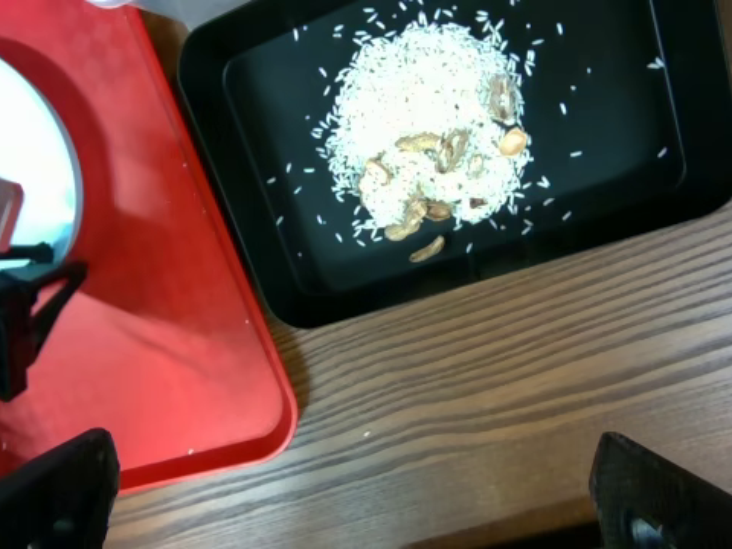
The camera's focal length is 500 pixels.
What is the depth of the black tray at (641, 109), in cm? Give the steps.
Actual size ~ 27.6 cm
Opposite edges: (213, 183), (722, 44)
Size in pixels = sqrt((722 - 213)**2 + (183 - 44)**2) = 528 px
Distance from the camera = focal length * actual size / size in pixels = 500 * 27.6 / 528 = 26.1 cm
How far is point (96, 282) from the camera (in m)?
0.369
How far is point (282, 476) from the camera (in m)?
0.387
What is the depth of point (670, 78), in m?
0.272
